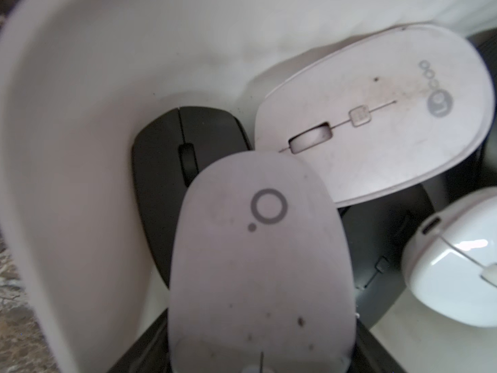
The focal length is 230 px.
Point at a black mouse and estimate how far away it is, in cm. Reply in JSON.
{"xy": [195, 135], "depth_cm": 9.7}
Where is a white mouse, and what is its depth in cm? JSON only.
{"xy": [383, 113], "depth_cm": 8.5}
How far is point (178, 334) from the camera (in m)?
0.07
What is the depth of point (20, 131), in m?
0.05
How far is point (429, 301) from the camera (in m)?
0.10
